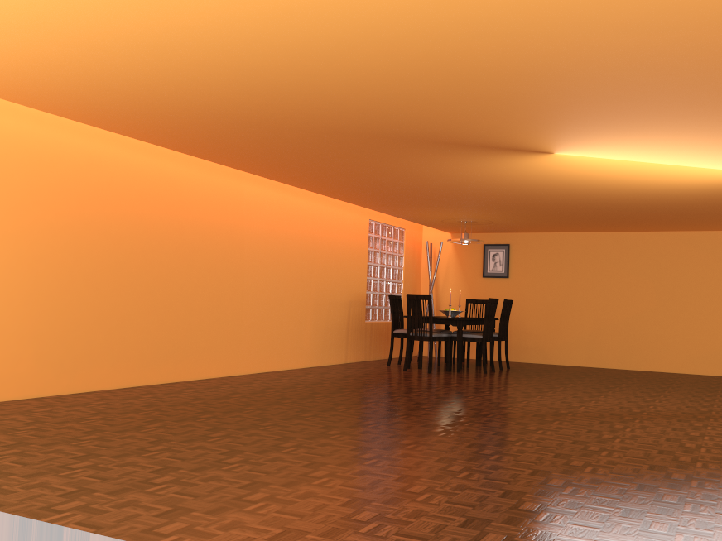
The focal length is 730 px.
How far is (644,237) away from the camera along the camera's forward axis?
29.5ft

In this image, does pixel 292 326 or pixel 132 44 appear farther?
pixel 292 326

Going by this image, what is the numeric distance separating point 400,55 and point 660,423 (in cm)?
296

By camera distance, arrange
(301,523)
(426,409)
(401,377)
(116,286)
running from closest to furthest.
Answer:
(301,523), (426,409), (116,286), (401,377)

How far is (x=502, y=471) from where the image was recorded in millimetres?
3041

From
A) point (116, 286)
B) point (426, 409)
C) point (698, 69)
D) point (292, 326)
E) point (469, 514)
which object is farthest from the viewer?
point (292, 326)

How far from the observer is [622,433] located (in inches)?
162

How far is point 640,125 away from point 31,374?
398 centimetres

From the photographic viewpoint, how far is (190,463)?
3.01 meters

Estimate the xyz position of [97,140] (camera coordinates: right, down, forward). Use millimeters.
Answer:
(-1836, -909, 5168)

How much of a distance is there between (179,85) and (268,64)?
2.03 feet

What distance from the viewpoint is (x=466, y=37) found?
281 cm

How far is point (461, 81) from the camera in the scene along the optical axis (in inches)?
132

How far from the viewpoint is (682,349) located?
28.6 ft

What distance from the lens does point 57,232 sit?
4888 mm

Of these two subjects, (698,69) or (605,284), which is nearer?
(698,69)

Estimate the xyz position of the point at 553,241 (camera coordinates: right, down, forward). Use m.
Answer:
(2.51, -0.37, 9.50)

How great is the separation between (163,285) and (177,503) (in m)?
3.54

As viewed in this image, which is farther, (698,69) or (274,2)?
(698,69)

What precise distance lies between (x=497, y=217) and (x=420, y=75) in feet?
16.8

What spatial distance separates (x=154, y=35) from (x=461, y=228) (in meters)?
6.90

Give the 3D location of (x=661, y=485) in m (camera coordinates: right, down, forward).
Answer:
(1.19, 0.85, 2.88)

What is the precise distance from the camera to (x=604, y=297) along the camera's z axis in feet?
30.1
